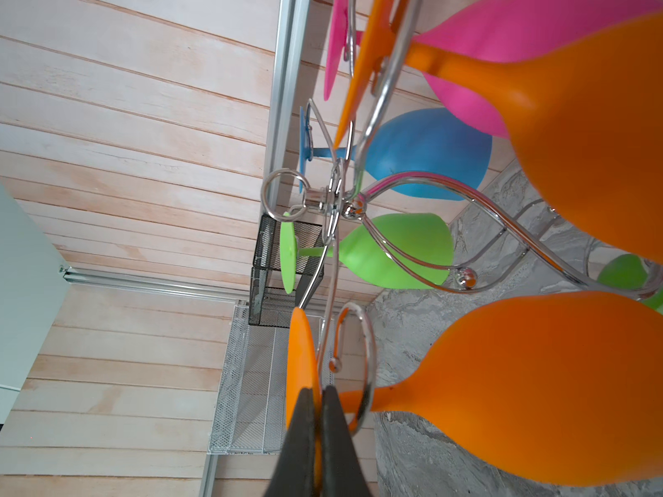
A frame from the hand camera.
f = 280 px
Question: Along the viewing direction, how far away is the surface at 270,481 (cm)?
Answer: 6.0 cm

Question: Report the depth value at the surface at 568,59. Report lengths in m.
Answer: 0.095 m

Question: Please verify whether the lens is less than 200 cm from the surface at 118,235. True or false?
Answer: true

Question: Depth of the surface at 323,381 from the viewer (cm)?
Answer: 79.9 cm

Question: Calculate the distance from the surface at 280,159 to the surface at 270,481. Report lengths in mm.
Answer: 421 mm

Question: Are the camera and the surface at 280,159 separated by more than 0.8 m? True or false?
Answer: false

